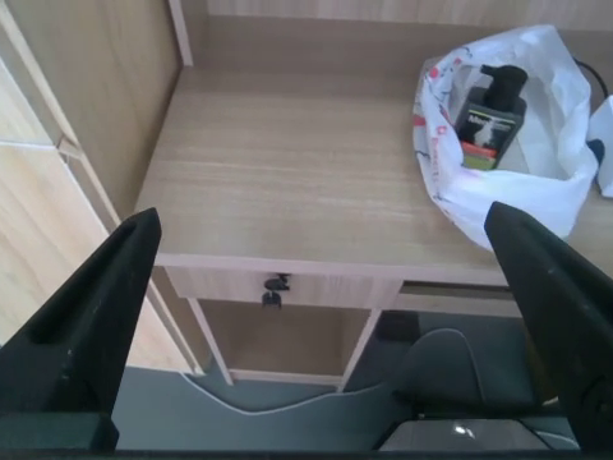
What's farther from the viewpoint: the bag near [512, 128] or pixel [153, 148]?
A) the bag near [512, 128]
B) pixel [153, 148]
B
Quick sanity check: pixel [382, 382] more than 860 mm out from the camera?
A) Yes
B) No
A
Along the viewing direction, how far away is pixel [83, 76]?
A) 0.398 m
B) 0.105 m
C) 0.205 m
A
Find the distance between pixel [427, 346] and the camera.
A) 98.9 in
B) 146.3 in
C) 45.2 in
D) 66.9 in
C
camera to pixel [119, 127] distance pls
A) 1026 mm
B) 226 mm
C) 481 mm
C
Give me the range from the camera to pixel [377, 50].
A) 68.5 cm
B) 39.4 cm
A
